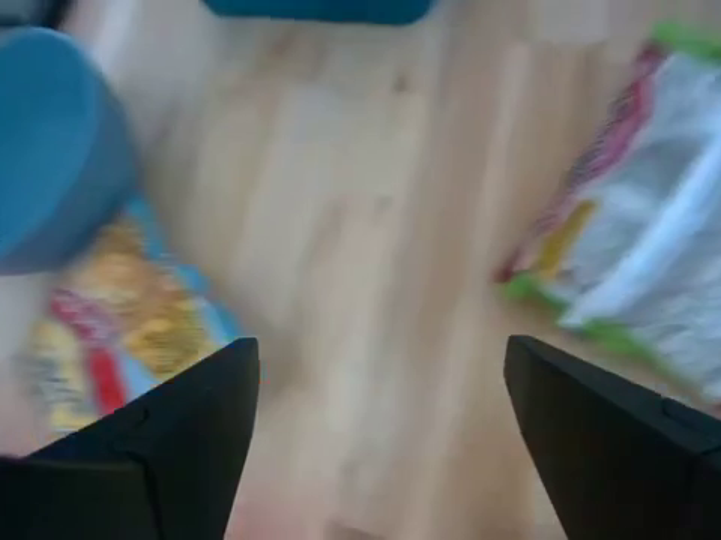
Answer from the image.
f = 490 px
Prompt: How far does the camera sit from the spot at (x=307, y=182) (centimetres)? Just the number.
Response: 28.0

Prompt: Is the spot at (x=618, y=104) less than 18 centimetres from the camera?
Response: no

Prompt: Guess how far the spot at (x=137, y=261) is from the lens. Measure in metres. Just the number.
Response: 0.241

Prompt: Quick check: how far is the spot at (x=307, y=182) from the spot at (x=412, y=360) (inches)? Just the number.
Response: 4.7

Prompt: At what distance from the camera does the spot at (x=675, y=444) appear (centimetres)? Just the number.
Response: 6.2

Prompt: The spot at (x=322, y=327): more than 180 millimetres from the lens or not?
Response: yes

